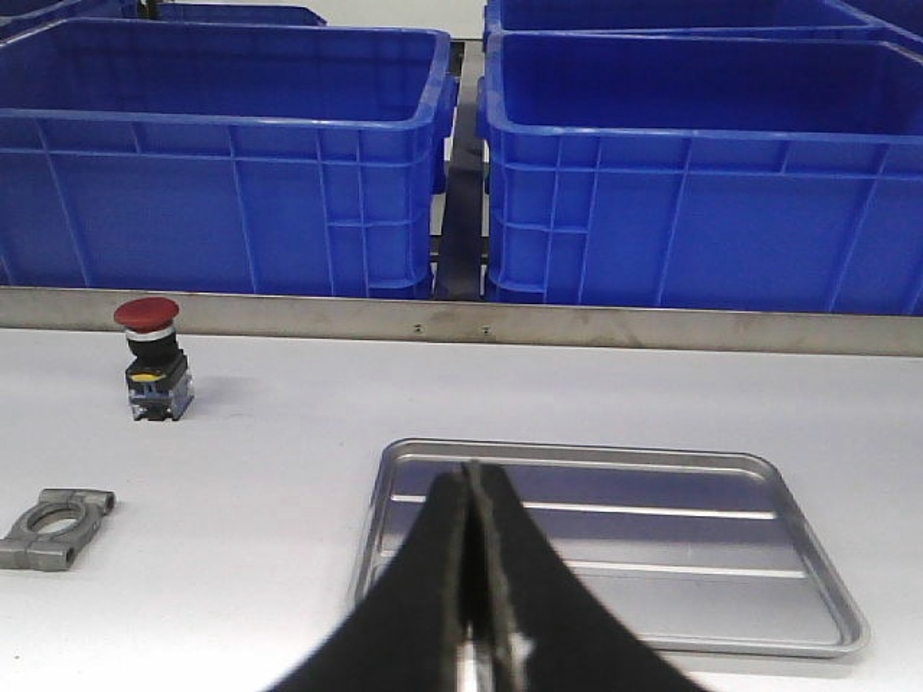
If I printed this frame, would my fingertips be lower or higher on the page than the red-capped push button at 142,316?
Lower.
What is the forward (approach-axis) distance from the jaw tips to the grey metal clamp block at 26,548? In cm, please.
19.3 cm.
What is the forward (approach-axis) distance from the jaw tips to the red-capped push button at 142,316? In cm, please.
32.7 cm.
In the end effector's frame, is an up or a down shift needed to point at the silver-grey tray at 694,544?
Down.
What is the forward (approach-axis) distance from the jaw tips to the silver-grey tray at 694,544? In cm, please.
21.9 cm.
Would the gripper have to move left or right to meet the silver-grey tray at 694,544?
Right.
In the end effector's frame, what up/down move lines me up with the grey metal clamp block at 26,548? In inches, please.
Down by 6.1 in.
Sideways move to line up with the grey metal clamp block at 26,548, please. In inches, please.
Left by 8.5 in.
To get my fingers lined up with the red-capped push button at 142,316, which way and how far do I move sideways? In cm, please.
Left by 20.5 cm.
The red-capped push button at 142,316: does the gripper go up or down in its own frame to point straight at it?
Down.
